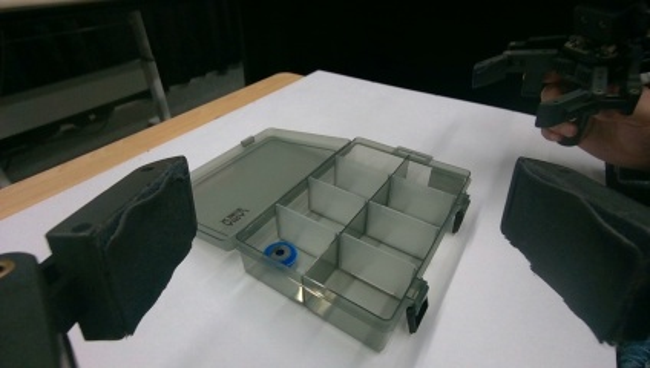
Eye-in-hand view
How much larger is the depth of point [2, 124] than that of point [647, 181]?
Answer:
about 37.9 inches
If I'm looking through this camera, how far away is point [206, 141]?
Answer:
about 18.1 inches
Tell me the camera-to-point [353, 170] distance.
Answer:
about 13.7 inches
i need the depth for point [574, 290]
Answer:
about 2.8 inches
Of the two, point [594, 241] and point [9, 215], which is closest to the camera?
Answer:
point [594, 241]
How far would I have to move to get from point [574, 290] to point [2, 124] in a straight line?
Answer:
about 73.2 inches
